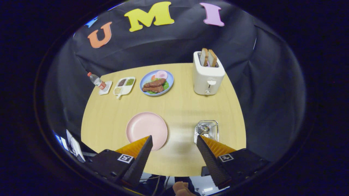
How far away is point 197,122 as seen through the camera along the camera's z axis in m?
0.382

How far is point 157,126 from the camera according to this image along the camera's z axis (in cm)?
37.7

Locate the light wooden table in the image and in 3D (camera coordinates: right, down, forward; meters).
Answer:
(180, 106), at (0.016, 0.035, 0.434)

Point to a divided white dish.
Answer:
(124, 85)

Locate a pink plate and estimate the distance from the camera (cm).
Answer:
(145, 127), 37.5 cm

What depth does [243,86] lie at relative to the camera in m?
0.772

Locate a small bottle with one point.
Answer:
[95, 81]

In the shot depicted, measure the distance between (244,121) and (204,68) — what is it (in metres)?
0.988

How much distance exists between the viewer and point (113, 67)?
2.194 feet

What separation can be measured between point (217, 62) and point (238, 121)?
349mm

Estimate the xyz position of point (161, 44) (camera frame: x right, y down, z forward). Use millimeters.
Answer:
(-112, -488, 529)

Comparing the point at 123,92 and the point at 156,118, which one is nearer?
the point at 156,118

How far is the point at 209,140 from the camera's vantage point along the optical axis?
0.379ft

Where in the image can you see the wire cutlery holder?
(206,130)

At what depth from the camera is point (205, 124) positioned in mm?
337

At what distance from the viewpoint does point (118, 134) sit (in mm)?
358

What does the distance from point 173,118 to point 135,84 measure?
37.3cm

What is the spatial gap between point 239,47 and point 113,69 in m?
1.257

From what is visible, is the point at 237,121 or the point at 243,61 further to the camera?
the point at 243,61

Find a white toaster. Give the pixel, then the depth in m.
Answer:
(208, 74), 0.313 m

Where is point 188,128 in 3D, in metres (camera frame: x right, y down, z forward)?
(0.053, 0.143, 0.369)

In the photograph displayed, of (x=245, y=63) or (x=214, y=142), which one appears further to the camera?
(x=245, y=63)

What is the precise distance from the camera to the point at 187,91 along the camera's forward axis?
48.1 centimetres
